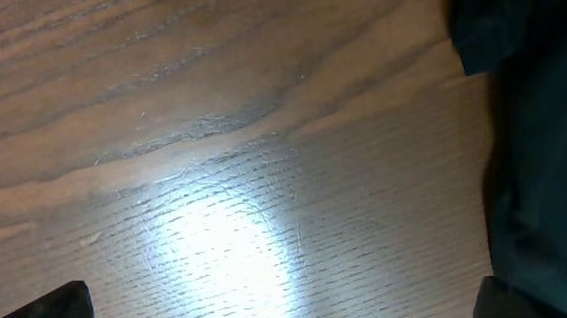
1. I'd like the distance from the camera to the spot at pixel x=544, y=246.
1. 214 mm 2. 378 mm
1
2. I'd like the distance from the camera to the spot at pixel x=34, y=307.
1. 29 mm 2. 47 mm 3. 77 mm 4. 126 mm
3
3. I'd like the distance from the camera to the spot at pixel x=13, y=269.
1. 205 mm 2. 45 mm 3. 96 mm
1
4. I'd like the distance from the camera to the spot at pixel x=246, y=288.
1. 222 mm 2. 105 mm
1
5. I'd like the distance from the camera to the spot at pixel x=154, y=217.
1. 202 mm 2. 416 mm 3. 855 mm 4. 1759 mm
1
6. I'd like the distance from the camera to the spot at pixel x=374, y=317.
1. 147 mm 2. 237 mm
2
